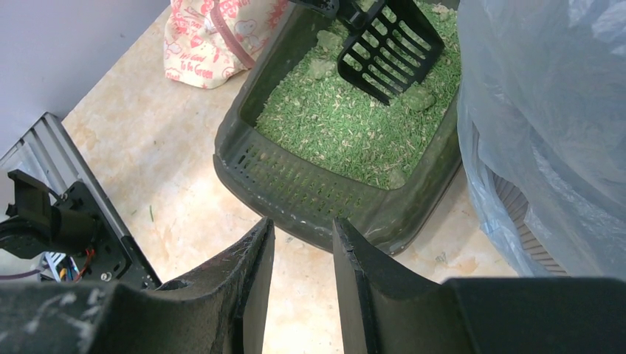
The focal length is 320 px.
How far off is the black slotted scoop seen at (x=392, y=51) from the hand's fingertips? In inches, please. Approx. 10.8 in.
How far is the litter box seen at (x=294, y=192) laterally from where the fingertips are? In inches, please. 0.6 in left.
Give the along-axis distance from the fingertip plane to the litter box seen at (x=294, y=192). In inches, please. Approx. 4.7 in.
